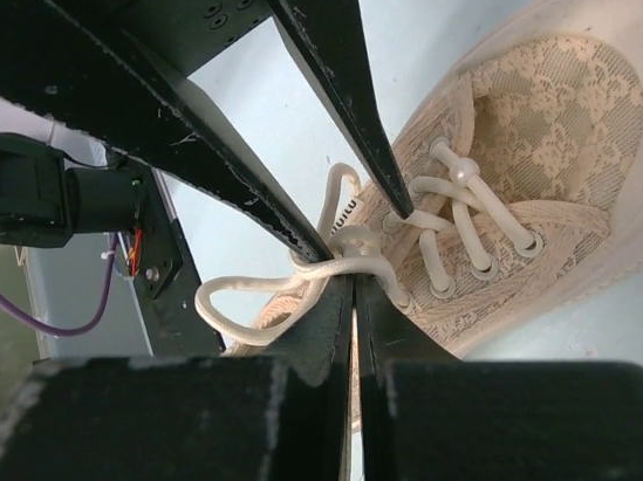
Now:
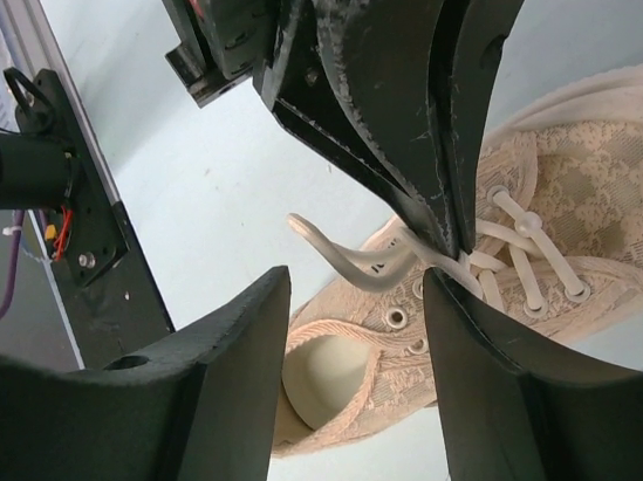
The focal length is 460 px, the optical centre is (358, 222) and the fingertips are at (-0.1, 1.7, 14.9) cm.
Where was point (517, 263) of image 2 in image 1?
[457, 219]
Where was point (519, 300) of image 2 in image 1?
[464, 260]
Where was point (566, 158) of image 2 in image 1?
[513, 96]
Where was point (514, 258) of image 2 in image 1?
[455, 213]
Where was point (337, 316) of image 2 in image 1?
[289, 293]
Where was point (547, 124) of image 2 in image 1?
[480, 59]
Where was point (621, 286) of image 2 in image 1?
[575, 231]
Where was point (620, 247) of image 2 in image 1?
[576, 187]
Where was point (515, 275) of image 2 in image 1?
[457, 232]
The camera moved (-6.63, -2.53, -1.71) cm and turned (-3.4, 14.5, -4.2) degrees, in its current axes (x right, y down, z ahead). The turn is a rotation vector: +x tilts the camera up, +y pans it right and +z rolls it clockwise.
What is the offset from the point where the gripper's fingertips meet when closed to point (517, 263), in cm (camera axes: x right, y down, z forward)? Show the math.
Same point in image 1: (457, 219)
Lens distortion: small
With the camera's turn undone = (457, 219) rotated by (3.4, -14.5, 4.2) degrees = (340, 195)
Shift in x = 340 - 517 = -177 px
Pixels from centre = 340 - 358 = -18 px
Depth = (focal length × move right - pixels from centre × move ahead) / shift = (460 × (-6.63) - (-18) × (-1.71)) / (-177) = (-3049.8 - 30.78) / (-177) = -3080.58 / (-177) = 17.4 cm
Right of the camera = (x - centre x) × depth / focal length = (517 - 358) × 17.4 / 460 = 6.0 cm
Down from the camera = (y - centre y) × depth / focal length = (263 - 222) × 17.4 / 460 = 1.6 cm
Offset = (right, down, depth) - fingertips = (6.0, 1.6, 17.4) - (-0.1, 1.7, 14.9) = (6.1, -0.1, 2.5) cm
Would closing now pinch that exact spot? no
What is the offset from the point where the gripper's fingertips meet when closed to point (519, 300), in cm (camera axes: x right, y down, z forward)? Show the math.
Same point in image 1: (464, 260)
Lens distortion: small
With the camera's turn undone = (464, 260) rotated by (3.4, -14.5, 4.2) degrees = (344, 235)
Shift in x = 344 - 519 = -175 px
Pixels from centre = 344 - 358 = -14 px
Depth = (focal length × move right - pixels from centre × move ahead) / shift = (460 × (-6.63) - (-14) × (-1.71)) / (-175) = (-3049.8 - 23.94) / (-175) = -3073.74 / (-175) = 17.6 cm
Right of the camera = (x - centre x) × depth / focal length = (519 - 358) × 17.6 / 460 = 6.2 cm
Down from the camera = (y - centre y) × depth / focal length = (300 - 222) × 17.6 / 460 = 3.0 cm
Offset = (right, down, depth) - fingertips = (6.2, 3.0, 17.6) - (-0.1, 1.7, 14.9) = (6.3, 1.3, 2.7) cm
Would closing now pinch that exact spot? no
